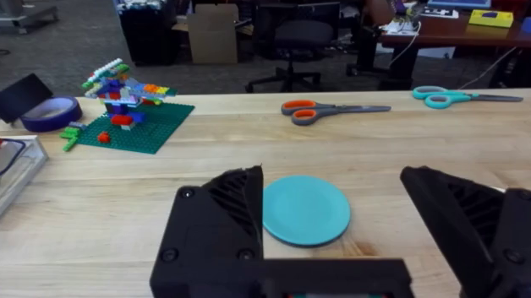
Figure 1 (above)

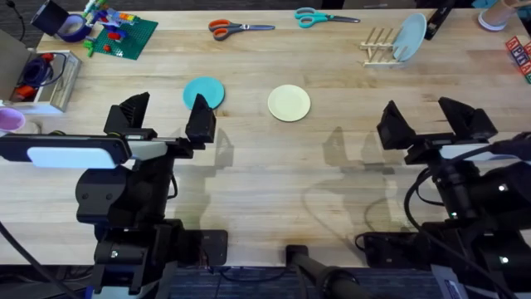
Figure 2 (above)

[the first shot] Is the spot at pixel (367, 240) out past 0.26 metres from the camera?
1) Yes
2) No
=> 1
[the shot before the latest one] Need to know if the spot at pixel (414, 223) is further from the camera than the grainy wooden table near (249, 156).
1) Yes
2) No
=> 2
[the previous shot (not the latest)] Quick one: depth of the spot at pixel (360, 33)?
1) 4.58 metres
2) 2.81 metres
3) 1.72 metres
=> 2
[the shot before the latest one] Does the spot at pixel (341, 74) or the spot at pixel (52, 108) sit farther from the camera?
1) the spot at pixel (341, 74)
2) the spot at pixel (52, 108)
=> 1
